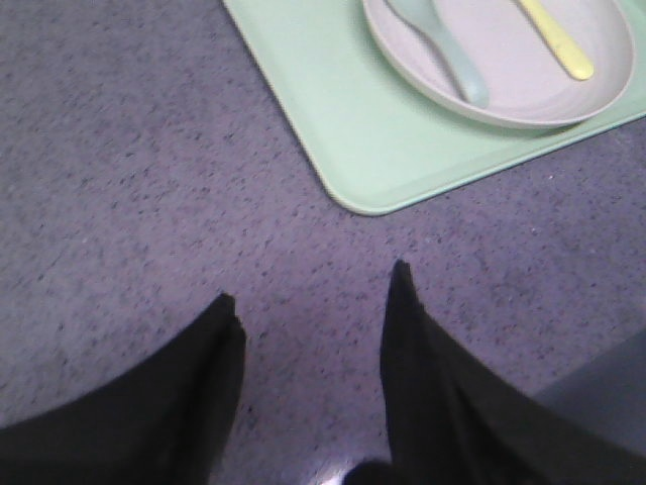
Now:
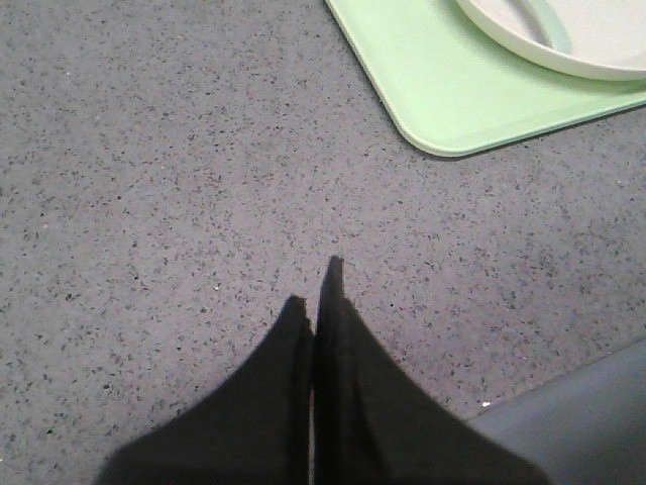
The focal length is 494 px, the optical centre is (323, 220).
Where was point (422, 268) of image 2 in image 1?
[351, 330]
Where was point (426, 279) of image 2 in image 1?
[355, 341]
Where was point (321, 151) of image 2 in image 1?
[250, 212]
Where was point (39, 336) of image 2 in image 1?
out of view
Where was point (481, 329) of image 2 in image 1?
hidden
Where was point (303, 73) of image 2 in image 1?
[228, 127]
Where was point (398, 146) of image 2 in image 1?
[326, 203]
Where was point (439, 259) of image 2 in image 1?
[367, 319]
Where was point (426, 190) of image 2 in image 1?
[354, 249]
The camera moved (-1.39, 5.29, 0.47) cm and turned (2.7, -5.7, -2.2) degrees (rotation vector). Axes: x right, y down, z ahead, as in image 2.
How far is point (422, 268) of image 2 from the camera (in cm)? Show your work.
Match in image 1: (351, 330)
Lens distortion: small
Without the rotation = (351, 330) rotated by (-2.7, 5.7, 2.2) degrees = (397, 358)
Disparity in y = 358 - 268 = 90 px
Pixels from centre = 358 - 220 = 138 px
Depth = (focal length * move down - pixels from centre * move ahead) / disparity = (494 * 5.29 - 138 * 0.47) / 90 = (2613.26 - 64.86) / 90 = 2548.4 / 90 = 28.3 cm
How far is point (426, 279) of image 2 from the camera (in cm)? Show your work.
Match in image 1: (355, 341)
Lens distortion: small
Without the rotation = (355, 341) rotated by (-2.7, 5.7, 2.2) degrees = (400, 370)
Disparity in y = 370 - 279 = 91 px
Pixels from centre = 370 - 220 = 150 px
Depth = (focal length * move down - pixels from centre * move ahead) / disparity = (494 * 5.29 - 150 * 0.47) / 91 = (2613.26 - 70.5) / 91 = 2542.76 / 91 = 27.9 cm
